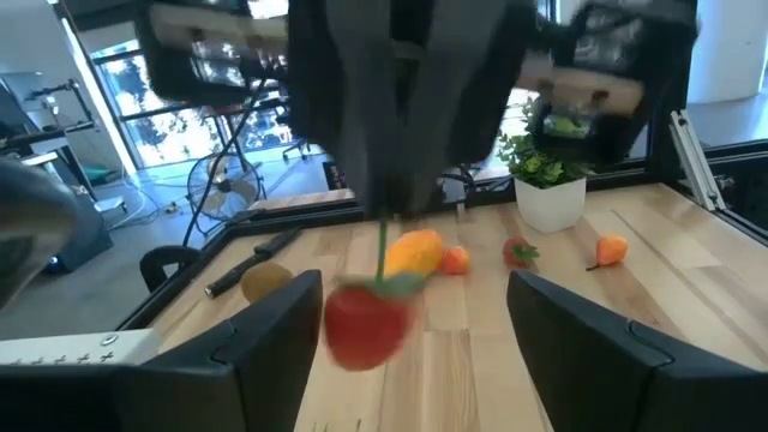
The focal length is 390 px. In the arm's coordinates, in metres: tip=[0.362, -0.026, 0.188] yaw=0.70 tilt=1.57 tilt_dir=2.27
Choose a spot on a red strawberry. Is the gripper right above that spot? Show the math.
Red strawberry: at (365, 327)
Going straight down, the gripper lands at: (422, 287)
Gap right in the image ≈ -0.016 m
Gap up in the image ≈ -0.011 m
Image right, in the arm's axes = (cos(yaw), sin(yaw)) = (cos(0.70), sin(0.70)) = (0.765, 0.644)
Image up, in the arm's axes = (-sin(yaw), cos(yaw)) = (-0.644, 0.765)
Move = gap right × image right + gap up × image up = -0.016 × (0.765, 0.644) + (-0.011) × (-0.644, 0.765) = (-0.005, -0.019) m
Goal = tip + move = (0.362, -0.026) + (-0.005, -0.019) = (0.357, -0.045) m
Distance to move = √((-0.005)² + (-0.019)²) = 0.01965 m
Lined up (within 0.02 m)? 0.01965 < 0.02, so yes
